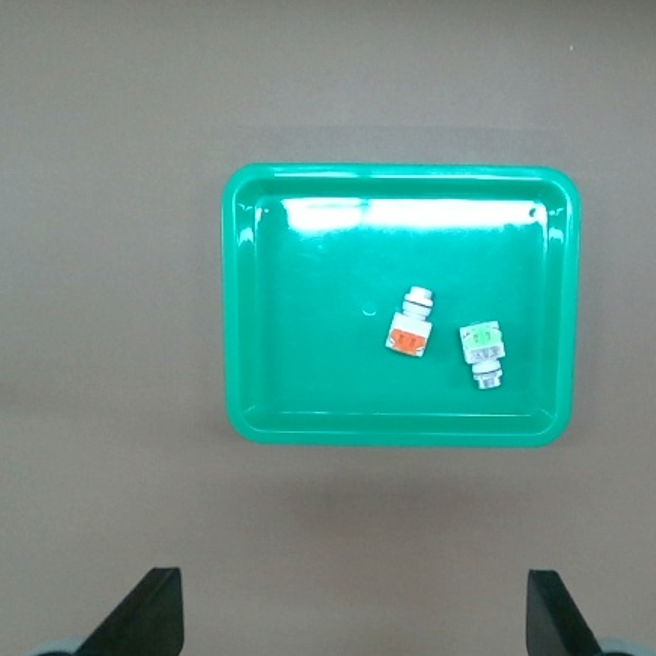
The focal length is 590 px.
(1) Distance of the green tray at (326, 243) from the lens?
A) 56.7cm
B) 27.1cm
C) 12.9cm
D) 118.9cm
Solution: A) 56.7cm
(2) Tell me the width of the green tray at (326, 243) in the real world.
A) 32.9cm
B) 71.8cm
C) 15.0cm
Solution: A) 32.9cm
